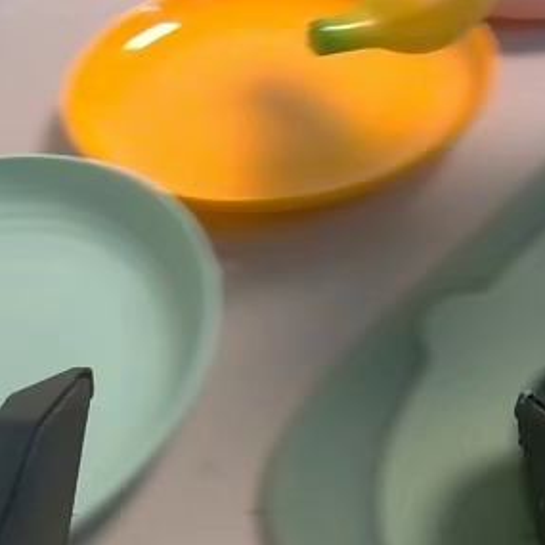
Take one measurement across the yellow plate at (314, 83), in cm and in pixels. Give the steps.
True size: about 20.0 cm
Edge pixels: (60, 120), (495, 58)
Size in the image = sqrt((495 - 60)^2 + (120 - 58)^2) = 439 px
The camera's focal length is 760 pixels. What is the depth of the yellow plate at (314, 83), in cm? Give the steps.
Distance = focal length * true size / size in the image = 760 * 20.0 / 439 = 34.6 cm
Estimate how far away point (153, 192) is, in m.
0.291
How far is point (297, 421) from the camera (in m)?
0.253
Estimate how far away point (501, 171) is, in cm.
31.7
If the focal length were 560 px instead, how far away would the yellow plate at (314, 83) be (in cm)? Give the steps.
Distance = focal length * true size / size in the image = 560 * 20.0 / 439 = 25.5 cm
